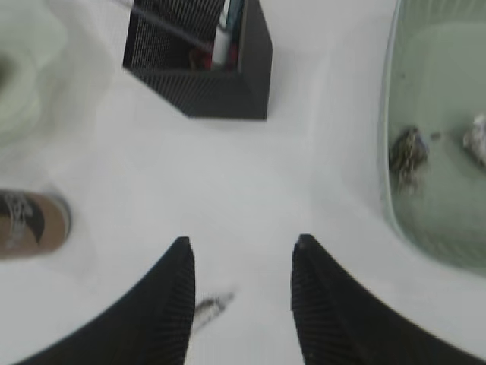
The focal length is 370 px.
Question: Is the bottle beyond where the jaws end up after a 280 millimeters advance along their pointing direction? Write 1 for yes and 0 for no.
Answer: 0

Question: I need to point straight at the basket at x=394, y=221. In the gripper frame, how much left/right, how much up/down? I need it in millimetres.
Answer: right: 81 / down: 33

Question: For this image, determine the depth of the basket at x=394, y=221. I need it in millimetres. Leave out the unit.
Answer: 196

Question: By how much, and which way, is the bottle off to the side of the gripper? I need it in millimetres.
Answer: left: 156

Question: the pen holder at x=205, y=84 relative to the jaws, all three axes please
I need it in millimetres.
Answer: left: 20 / up: 25 / forward: 134

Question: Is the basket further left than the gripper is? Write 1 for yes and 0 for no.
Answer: 0

